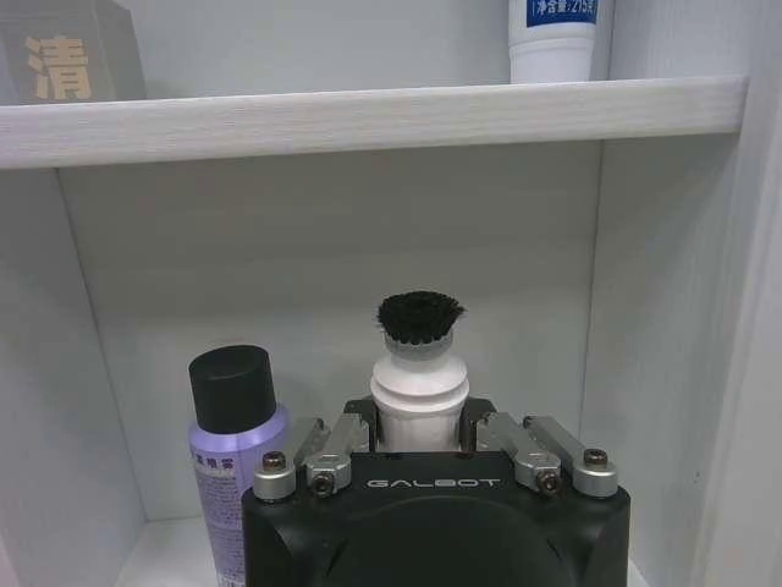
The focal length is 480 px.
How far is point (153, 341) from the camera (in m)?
0.255
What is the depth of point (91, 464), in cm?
22.8
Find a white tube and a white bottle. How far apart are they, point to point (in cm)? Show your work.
White tube: at (556, 37), depth ≈ 18.6 cm
White bottle: at (420, 384), depth ≈ 19.2 cm
Offset in the image plane ≈ 14.6 cm
Depth offset = 19.2 - 18.6 = 0.6 cm
Straight-line distance = √(offset in the image plane² + depth offset²) = √(14.6² + 0.6²) = 14.6 cm
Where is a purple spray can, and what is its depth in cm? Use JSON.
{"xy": [235, 459], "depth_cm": 20.0}
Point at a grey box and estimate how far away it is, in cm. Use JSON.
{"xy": [67, 53], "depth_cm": 16.3}
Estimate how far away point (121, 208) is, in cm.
23.4
